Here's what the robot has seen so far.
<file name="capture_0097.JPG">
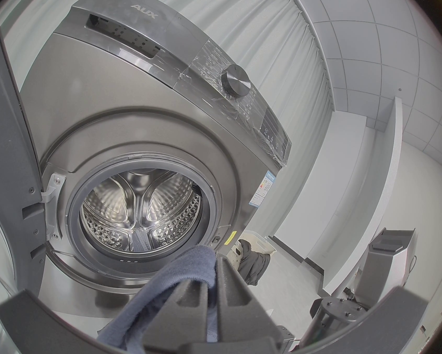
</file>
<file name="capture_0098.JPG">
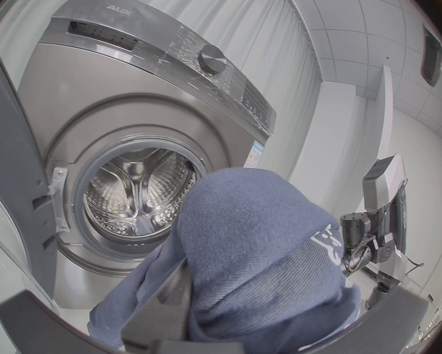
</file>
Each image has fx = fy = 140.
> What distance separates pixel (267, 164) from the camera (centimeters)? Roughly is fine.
Approximately 161 centimeters
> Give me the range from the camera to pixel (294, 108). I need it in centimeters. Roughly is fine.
Approximately 161 centimeters
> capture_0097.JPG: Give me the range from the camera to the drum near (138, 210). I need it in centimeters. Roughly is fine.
Approximately 49 centimeters
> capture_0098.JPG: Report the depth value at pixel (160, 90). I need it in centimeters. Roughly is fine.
Approximately 19 centimeters
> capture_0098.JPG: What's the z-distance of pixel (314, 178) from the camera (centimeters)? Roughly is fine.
Approximately 208 centimeters
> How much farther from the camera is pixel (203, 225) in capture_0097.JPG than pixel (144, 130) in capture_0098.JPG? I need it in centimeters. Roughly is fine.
14 centimeters
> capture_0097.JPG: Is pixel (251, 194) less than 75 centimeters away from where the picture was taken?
Yes
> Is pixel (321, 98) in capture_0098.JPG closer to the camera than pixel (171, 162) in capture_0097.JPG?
No
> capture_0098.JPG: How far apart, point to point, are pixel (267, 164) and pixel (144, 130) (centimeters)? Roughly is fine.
Approximately 156 centimeters
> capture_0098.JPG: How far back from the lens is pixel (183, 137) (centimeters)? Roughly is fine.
Approximately 27 centimeters
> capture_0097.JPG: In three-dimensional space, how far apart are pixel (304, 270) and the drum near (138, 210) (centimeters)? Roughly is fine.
Approximately 236 centimeters
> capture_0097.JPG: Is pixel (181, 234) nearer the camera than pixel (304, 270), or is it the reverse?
Pixel (181, 234)
